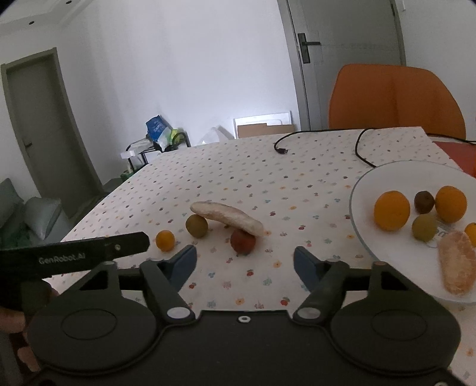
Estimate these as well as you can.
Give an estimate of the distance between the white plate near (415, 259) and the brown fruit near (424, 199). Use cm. 7.4 centimeters.
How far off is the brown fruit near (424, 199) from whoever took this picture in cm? 18.4 centimeters.
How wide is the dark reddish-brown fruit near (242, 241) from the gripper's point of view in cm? 2.5 centimeters.
